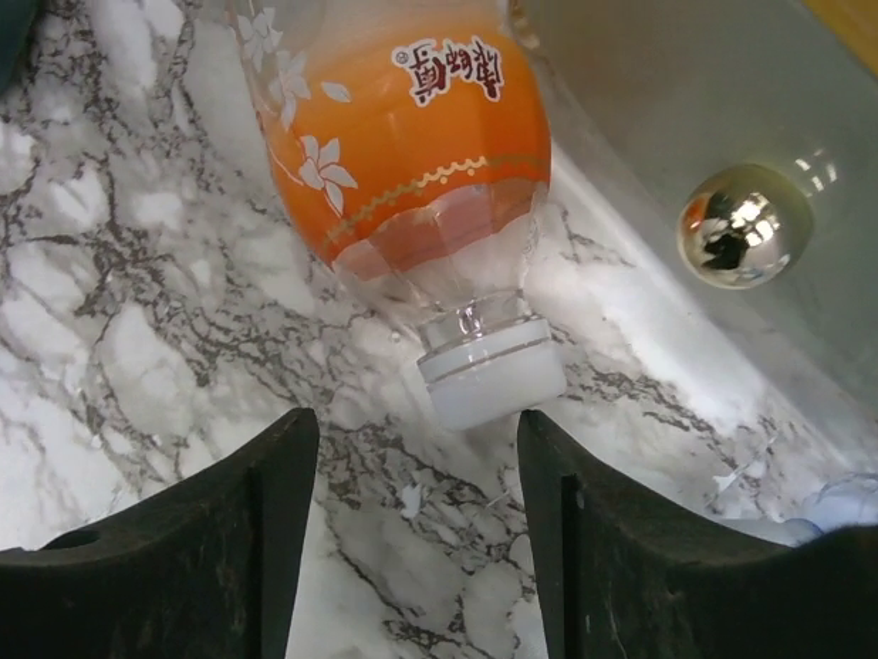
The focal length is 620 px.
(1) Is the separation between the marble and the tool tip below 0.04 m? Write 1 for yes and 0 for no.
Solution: 0
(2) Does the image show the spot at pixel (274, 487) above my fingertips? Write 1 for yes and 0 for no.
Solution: 0
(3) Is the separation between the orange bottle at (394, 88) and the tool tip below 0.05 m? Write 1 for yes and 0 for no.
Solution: 0
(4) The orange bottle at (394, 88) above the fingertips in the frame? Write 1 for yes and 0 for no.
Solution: 1
